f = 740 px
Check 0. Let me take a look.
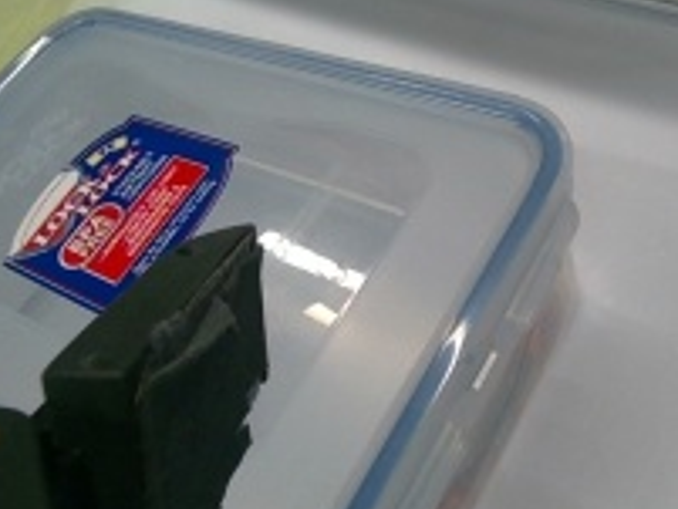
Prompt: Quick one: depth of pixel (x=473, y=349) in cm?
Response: 14.2 centimeters

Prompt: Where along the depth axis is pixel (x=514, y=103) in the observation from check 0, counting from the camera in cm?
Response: 16.8 centimeters

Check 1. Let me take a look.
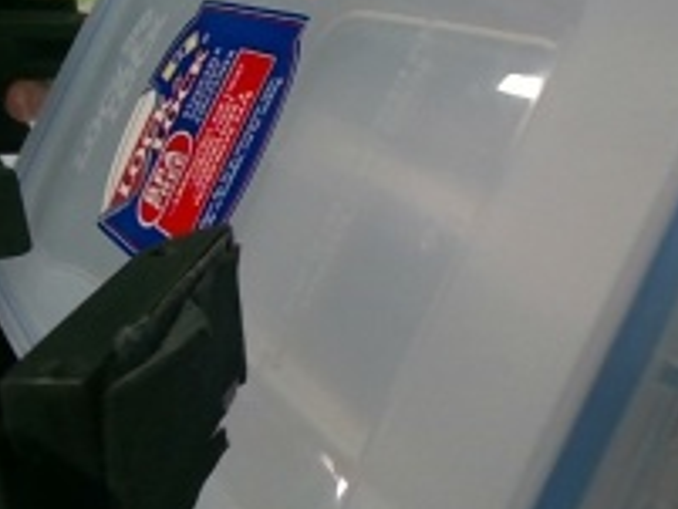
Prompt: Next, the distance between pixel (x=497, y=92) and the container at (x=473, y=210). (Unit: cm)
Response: 1.6 centimeters

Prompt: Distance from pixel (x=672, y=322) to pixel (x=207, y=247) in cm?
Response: 5.2 centimeters

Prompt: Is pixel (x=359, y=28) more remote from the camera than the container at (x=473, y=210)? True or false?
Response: true

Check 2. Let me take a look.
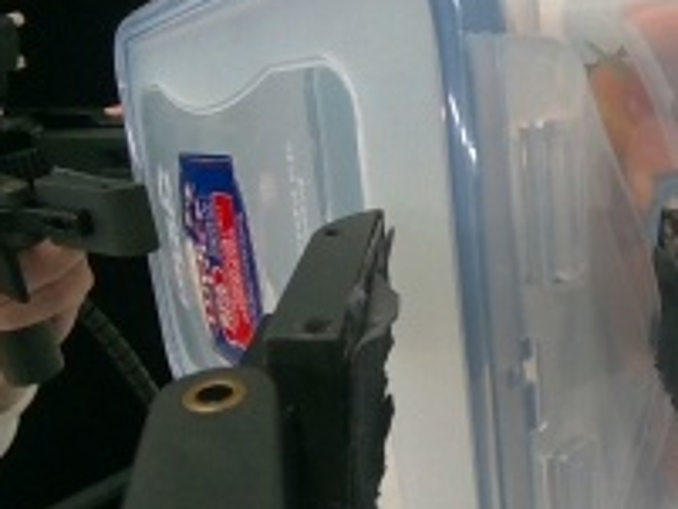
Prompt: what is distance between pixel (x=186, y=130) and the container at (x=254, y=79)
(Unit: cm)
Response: 5.3 centimeters

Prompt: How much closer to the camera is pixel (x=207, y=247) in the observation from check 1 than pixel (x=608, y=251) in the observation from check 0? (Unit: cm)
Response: 12.5 centimeters

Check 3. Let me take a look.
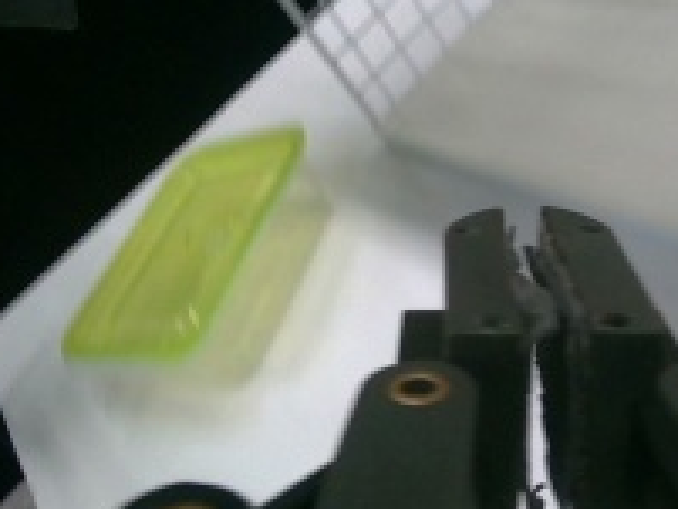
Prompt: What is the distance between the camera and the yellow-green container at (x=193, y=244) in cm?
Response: 40.8 centimeters

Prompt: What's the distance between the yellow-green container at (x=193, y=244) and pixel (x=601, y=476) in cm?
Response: 35.0 centimeters

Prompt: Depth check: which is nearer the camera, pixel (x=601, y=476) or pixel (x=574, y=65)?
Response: pixel (x=601, y=476)

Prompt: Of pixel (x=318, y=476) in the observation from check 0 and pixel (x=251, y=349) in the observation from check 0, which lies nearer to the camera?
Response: pixel (x=251, y=349) in the observation from check 0

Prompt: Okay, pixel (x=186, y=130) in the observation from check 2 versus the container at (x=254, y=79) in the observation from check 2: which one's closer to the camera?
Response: the container at (x=254, y=79) in the observation from check 2

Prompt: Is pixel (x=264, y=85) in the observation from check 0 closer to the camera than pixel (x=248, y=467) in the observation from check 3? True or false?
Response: true

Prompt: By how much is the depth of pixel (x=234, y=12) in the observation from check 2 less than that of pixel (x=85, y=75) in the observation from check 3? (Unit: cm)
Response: 86.4 centimeters

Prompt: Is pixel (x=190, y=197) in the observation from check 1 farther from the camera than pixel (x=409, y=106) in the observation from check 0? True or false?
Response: false

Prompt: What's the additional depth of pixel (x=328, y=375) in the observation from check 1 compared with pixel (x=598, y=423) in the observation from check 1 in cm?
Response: 3.0 centimeters

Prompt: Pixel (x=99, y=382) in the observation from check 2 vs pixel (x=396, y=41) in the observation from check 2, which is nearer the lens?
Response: pixel (x=396, y=41) in the observation from check 2

